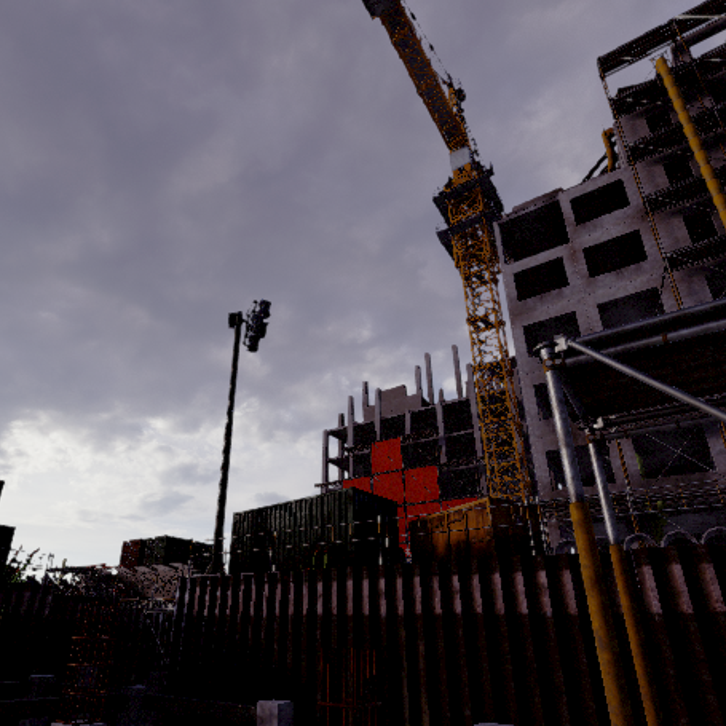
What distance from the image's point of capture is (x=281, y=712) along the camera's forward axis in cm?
1065

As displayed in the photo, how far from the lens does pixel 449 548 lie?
14.6 metres

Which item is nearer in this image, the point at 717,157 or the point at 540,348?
the point at 540,348

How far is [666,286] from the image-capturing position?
96.6 feet

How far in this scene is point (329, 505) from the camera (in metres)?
16.5

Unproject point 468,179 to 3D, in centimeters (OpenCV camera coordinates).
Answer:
(1035, -1836, 5529)

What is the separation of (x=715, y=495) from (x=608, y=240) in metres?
15.5

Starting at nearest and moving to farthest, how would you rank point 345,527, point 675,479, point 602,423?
point 602,423, point 345,527, point 675,479

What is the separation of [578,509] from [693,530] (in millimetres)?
33050

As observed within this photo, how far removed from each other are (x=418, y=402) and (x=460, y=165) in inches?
1095

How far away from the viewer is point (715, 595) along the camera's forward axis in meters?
10.1

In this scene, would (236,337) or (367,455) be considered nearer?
(236,337)

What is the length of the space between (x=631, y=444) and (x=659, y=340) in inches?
1049

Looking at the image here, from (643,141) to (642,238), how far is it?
5680 mm

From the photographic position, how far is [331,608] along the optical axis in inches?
542

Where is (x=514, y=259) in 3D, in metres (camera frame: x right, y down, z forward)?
(10.86, -7.39, 39.75)

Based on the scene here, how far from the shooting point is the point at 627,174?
33.6 meters

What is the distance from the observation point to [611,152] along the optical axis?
3612cm

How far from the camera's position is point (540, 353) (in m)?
3.46

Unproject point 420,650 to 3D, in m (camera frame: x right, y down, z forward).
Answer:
(1.37, 6.99, 12.06)

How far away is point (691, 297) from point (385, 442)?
36.5 m

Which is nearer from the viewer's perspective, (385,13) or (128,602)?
(128,602)

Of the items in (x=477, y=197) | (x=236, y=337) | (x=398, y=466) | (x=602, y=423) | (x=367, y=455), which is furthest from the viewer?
(x=367, y=455)
